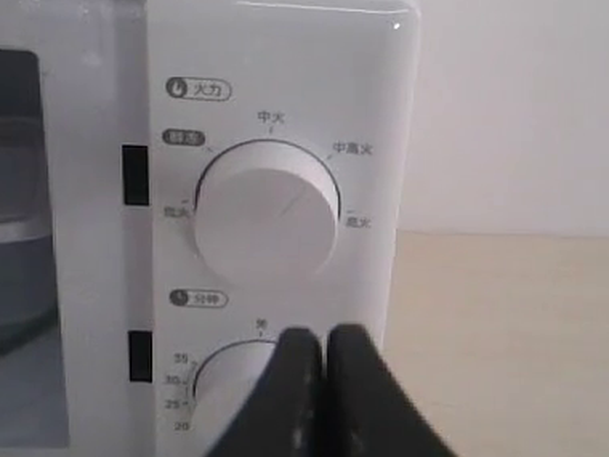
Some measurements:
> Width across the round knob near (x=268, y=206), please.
I'd put it at 4.2 cm.
